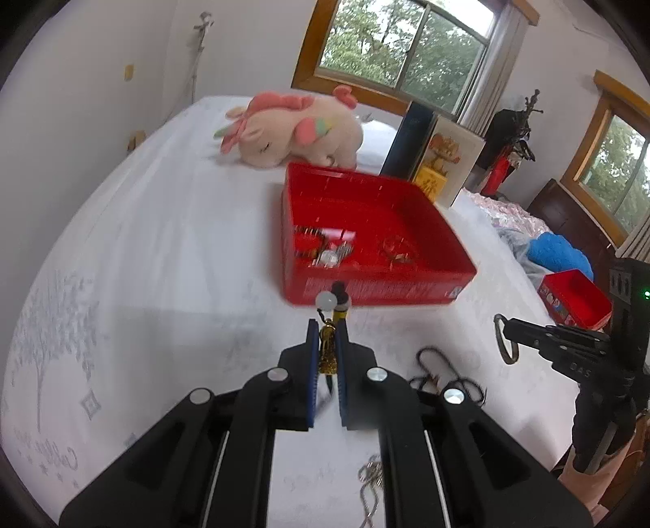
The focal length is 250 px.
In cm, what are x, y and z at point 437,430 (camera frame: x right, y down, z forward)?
(3.6, 5.3, 6.2)

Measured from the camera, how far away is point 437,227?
38.3cm

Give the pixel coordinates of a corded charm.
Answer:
(331, 353)

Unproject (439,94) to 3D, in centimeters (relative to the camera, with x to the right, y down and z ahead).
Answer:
(102.8, -156.8, 169.6)

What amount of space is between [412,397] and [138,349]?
253mm

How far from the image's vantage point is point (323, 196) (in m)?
0.435

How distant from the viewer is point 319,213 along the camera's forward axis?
411 mm

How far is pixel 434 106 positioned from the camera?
1782 millimetres

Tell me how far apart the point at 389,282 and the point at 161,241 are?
30.0 cm

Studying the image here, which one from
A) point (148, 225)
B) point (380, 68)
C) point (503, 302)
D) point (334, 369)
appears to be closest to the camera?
point (334, 369)

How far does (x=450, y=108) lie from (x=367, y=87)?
0.909 m

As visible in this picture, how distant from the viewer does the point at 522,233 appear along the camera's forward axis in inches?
32.63

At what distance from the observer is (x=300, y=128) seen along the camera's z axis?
407 millimetres

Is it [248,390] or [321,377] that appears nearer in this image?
[248,390]

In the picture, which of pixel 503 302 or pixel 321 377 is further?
pixel 503 302

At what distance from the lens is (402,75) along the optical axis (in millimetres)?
1542

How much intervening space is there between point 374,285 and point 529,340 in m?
0.174

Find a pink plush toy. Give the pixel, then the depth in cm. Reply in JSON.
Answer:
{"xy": [293, 130], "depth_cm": 41.3}

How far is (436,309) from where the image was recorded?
325 mm
